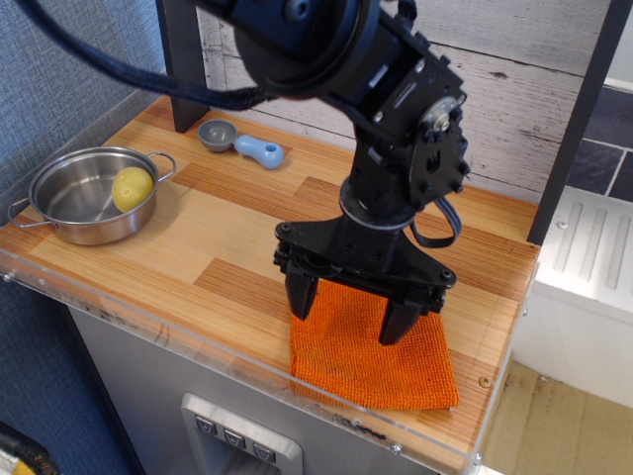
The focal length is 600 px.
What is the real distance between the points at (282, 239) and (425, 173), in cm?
10.3
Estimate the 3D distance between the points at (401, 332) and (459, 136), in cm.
12.9
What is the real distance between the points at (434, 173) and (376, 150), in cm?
2.8
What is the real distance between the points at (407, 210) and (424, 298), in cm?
6.4
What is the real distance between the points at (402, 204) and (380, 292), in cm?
7.7
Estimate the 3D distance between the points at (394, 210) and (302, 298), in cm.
9.7
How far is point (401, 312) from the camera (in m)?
0.339
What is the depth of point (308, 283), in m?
0.343
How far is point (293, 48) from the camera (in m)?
0.175
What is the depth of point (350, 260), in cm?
32.3
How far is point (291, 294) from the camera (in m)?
0.356
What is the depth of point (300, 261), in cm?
34.1
